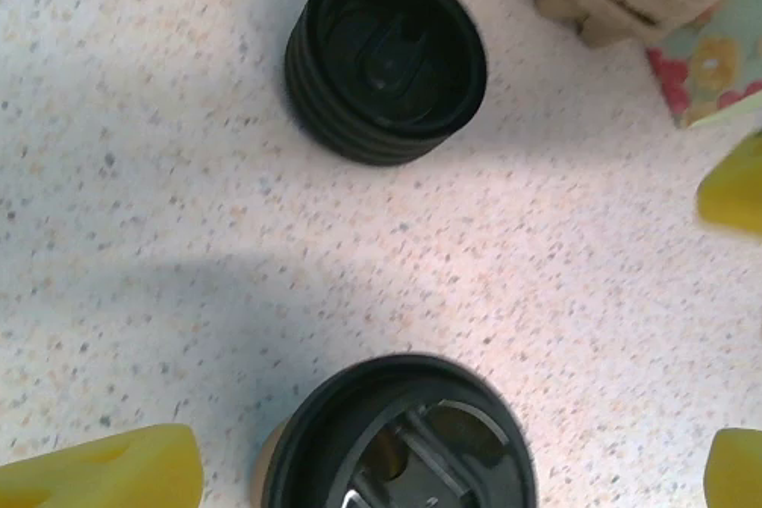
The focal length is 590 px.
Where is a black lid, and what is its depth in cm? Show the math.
Position in the image: (399, 498)
Edge pixels: (267, 479), (534, 479)
Span in pixels = 534 − 267 = 267 px
Actual span ≈ 8.0 cm
Distance = focal length × actual span ÷ span in pixels = 590 × 8.0 ÷ 267 = 17.7 cm
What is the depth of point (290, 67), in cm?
26.9
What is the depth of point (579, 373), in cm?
33.7
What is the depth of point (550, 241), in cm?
35.3
